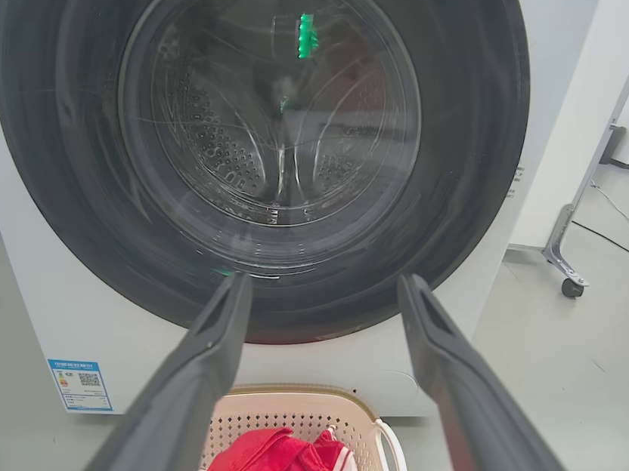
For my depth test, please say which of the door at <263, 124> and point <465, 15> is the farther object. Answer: the door at <263, 124>
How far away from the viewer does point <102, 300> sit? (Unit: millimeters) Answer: 438 mm
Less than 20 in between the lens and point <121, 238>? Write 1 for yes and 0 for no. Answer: 1
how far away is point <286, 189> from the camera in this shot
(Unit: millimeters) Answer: 424 mm
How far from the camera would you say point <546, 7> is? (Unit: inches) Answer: 11.6 in
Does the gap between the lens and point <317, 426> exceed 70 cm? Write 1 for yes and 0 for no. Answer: 0
